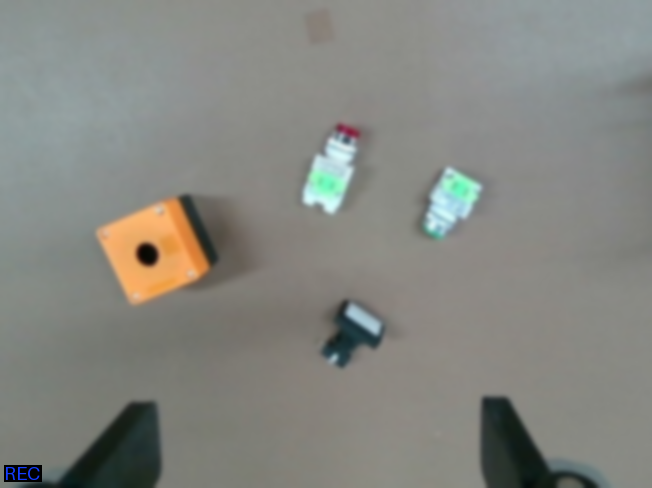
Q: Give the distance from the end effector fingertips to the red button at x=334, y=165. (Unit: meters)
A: Distance is 0.359 m.
